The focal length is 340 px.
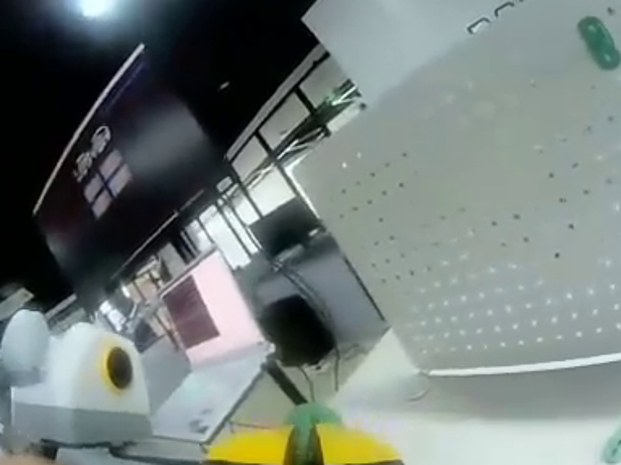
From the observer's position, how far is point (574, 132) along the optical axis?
220 millimetres

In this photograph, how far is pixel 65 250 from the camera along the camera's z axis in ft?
2.451

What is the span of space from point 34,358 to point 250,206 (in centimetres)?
566.5

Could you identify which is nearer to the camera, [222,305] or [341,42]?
[222,305]

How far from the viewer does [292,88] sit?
4.158 m

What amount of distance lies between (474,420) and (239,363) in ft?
1.690

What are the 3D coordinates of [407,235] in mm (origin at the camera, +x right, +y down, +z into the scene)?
(115, 3, 396)

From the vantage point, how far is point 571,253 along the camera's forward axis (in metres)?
0.266

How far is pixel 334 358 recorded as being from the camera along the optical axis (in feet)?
8.735

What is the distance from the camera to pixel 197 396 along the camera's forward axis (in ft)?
2.236

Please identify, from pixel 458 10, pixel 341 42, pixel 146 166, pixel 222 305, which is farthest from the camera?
pixel 341 42

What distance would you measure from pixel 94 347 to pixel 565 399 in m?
0.435

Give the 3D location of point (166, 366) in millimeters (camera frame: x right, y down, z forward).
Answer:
(-1706, 1566, 3572)

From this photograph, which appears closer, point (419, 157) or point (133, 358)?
point (133, 358)

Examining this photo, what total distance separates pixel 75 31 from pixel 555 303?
2.631m

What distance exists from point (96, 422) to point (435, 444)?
14.98 inches

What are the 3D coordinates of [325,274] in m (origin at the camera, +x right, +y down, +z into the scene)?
(0.117, 0.333, 2.707)

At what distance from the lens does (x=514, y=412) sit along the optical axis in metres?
0.309

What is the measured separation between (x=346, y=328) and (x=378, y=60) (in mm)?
2265

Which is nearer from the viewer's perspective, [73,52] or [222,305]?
[222,305]

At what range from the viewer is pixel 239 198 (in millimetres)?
5793

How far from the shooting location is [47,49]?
153.5cm

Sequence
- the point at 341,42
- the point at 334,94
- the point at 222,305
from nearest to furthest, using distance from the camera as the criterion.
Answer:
the point at 222,305
the point at 341,42
the point at 334,94
